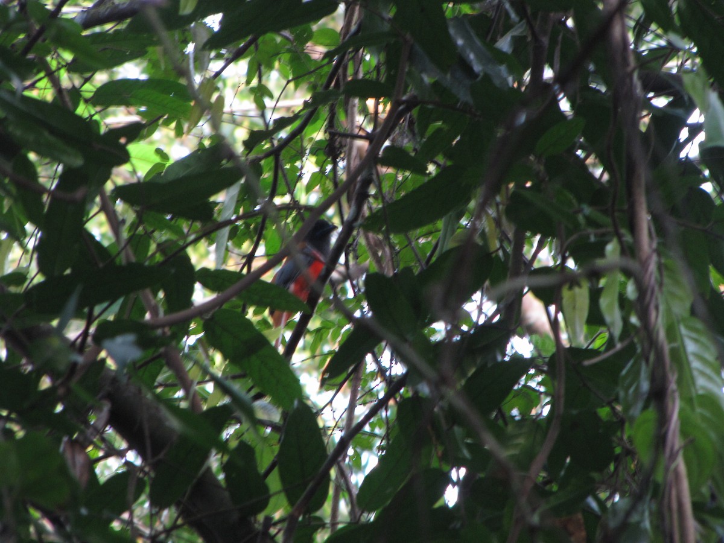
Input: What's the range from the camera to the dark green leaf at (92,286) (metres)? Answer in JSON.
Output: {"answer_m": 1.3}
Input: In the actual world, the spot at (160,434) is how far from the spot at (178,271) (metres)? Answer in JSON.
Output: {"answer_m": 0.2}
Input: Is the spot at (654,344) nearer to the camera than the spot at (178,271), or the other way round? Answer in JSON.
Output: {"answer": "spot at (654,344)"}
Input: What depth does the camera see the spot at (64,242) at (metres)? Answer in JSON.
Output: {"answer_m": 1.3}
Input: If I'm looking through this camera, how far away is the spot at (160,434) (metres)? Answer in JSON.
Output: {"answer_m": 1.4}
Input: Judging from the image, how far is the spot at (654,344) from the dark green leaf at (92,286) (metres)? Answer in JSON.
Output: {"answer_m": 0.6}
